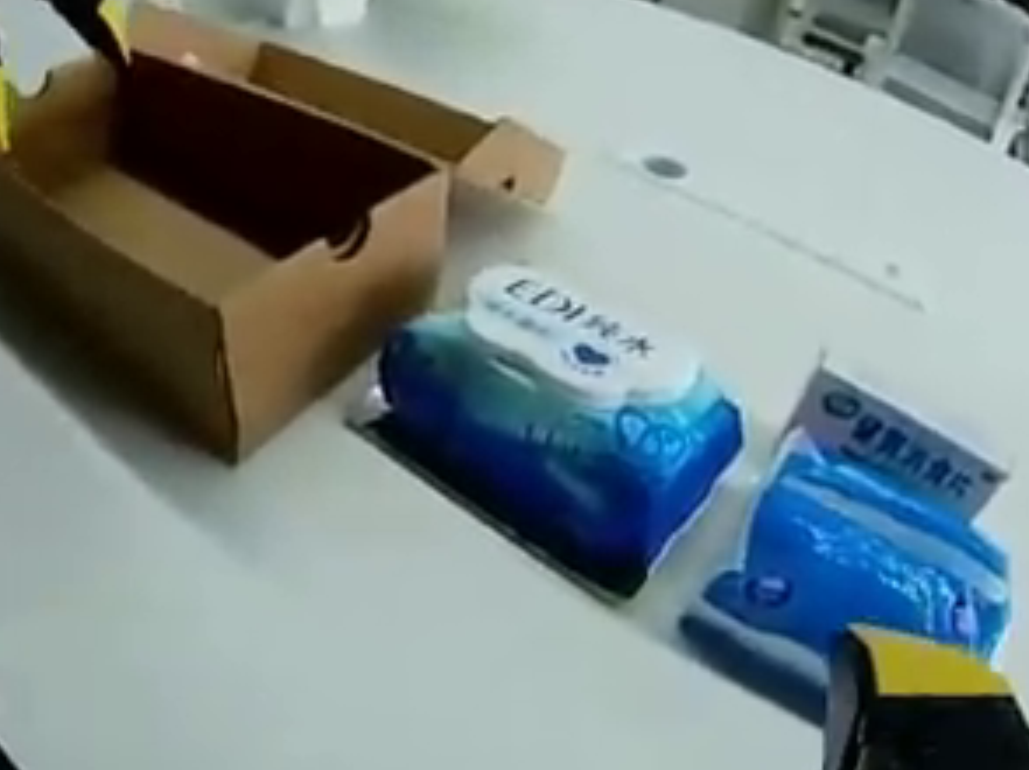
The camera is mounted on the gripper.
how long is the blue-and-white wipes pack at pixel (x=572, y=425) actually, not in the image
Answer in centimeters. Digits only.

14.0

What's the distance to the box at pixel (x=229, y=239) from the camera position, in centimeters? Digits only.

45.1

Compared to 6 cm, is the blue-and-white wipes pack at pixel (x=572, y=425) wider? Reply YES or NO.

YES

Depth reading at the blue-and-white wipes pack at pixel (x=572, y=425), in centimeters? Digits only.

27.5

